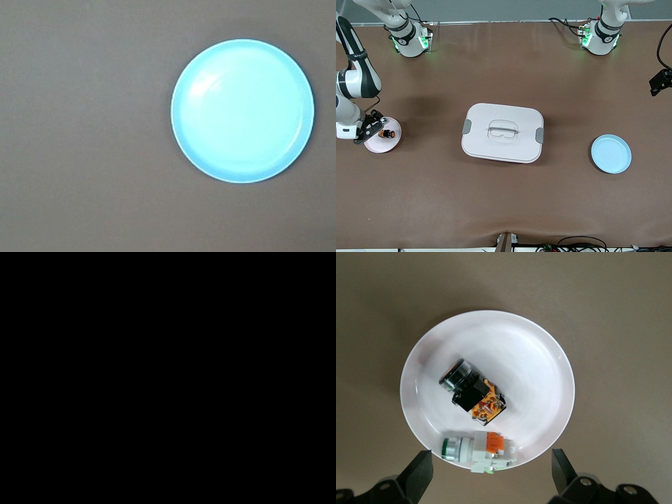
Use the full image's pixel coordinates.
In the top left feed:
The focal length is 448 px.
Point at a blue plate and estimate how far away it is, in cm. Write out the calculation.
Location: (244, 113)
Edges: (170, 111), (314, 111)
Span in the image = 314 - 170 = 144 px
Real span ~ 18.7 cm
Distance from the camera = focal length * real span / span in the image = 448 * 18.7 / 144 = 58.2 cm
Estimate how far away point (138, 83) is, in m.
0.60
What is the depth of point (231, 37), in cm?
58.7
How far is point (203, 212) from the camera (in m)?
0.62
